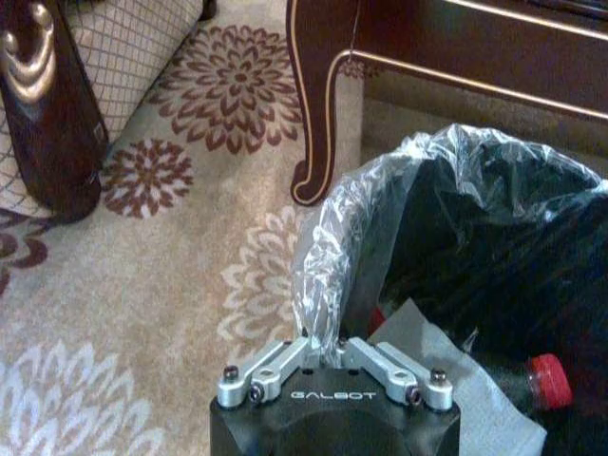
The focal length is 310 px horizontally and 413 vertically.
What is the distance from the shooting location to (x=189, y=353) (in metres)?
0.563

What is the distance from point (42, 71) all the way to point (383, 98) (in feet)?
2.947

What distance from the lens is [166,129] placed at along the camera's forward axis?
0.850 metres

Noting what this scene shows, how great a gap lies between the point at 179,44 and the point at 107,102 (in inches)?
14.42

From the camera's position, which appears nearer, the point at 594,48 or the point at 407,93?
the point at 594,48

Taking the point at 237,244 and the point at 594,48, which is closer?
the point at 594,48

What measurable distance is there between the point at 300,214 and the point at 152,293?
1.145 ft

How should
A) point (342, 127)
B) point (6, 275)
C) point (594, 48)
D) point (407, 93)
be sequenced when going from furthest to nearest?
point (407, 93) → point (342, 127) → point (6, 275) → point (594, 48)

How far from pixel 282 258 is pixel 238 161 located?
263 mm

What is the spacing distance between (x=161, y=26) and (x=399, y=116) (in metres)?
0.742

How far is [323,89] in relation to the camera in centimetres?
59.0

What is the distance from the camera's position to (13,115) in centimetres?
49.5

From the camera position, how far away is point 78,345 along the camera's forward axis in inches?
21.45

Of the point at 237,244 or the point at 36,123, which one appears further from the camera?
the point at 237,244

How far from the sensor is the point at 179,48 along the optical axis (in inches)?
41.21

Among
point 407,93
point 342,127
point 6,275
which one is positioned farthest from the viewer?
point 407,93

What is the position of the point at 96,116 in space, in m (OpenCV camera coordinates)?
(-0.458, -0.183, 0.662)

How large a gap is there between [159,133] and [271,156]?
1.012 ft

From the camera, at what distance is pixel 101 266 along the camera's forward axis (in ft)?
2.053

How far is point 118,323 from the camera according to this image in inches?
22.54

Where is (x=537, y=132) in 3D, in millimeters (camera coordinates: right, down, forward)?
(792, -251, 1060)

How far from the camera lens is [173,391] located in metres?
0.527

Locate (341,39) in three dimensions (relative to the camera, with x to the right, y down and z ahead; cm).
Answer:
(5.7, -24.7, 53.4)
